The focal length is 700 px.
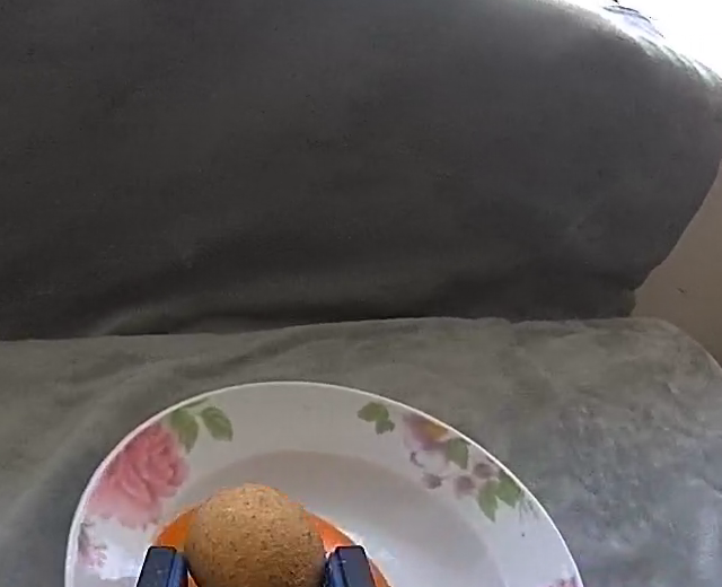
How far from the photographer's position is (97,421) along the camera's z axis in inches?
10.00

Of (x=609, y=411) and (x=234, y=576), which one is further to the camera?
(x=609, y=411)

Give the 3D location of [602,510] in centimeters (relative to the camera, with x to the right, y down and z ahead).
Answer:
(12.0, 10.1, 31.2)

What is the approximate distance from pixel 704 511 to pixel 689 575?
0.06 m

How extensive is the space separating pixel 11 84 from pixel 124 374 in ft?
0.43

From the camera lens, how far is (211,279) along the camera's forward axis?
0.34 meters

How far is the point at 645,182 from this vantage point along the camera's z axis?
1.446 ft

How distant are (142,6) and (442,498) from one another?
226mm

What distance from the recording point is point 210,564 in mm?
105

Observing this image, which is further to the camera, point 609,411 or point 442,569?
point 609,411

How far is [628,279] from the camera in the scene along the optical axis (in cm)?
50.2

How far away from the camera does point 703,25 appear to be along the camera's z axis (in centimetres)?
147.7

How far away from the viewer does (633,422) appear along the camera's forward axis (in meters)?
0.38

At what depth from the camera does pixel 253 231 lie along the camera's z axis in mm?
338

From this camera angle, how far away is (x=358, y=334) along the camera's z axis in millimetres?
364

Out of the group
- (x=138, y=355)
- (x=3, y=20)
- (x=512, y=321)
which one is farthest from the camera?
(x=512, y=321)

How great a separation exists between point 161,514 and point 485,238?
264 millimetres

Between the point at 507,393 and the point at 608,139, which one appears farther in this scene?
the point at 608,139

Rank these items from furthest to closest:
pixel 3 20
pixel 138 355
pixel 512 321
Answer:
pixel 512 321, pixel 138 355, pixel 3 20

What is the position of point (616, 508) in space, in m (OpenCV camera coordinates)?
(0.129, 0.101, 0.315)

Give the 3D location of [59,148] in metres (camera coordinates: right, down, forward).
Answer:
(-0.122, -0.063, 0.265)

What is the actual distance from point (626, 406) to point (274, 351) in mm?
215

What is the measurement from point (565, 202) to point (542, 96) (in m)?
0.08
